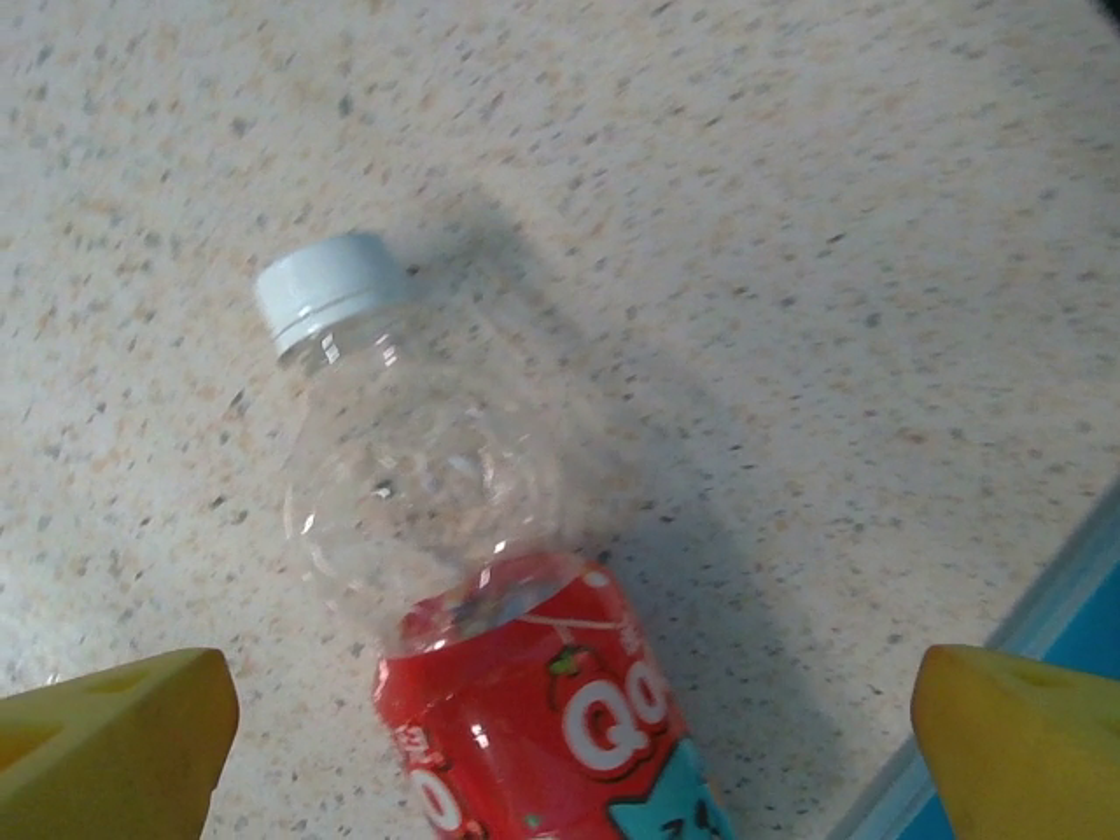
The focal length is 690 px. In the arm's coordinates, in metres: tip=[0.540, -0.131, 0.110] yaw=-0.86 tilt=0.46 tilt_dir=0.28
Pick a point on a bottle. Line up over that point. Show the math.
Bottle: pixel (527, 707)
Where the gripper would land: (501, 541)
Gap right in the image ≈ 0.000 m
Gap up in the image ≈ -0.025 m
Image right, in the arm's axes = (cos(yaw), sin(yaw)) = (cos(-0.86), sin(-0.86)) = (0.652, -0.758)
Image up, in the arm's axes = (-sin(yaw), cos(yaw)) = (0.758, 0.652)
Move = gap right × image right + gap up × image up = 0.000 × (0.652, -0.758) + (-0.025) × (0.758, 0.652) = (-0.019, -0.016) m
Goal = tip + move = (0.540, -0.131) + (-0.019, -0.016) = (0.521, -0.147) m
Distance to move = √((-0.019)² + (-0.016)²) = 0.025 m
Lined up to begin with (within 0.02 m)? 0.025 ≥ 0.02, so no
